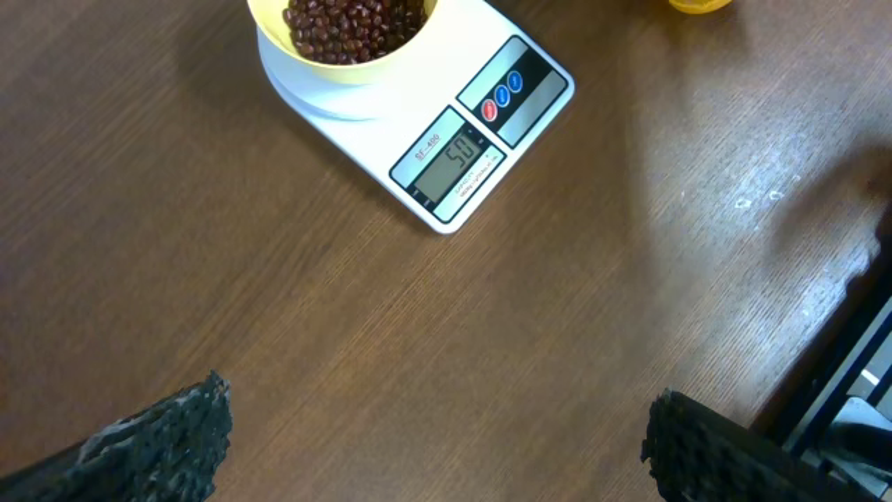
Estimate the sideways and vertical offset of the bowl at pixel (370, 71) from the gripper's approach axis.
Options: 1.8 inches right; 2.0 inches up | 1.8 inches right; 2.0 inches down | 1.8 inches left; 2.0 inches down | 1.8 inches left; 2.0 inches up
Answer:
1.8 inches left; 2.0 inches up
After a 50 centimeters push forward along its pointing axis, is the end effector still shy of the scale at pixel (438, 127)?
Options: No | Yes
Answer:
No
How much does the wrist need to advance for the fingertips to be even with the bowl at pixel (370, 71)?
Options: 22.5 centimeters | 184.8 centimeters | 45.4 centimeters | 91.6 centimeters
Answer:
22.5 centimeters
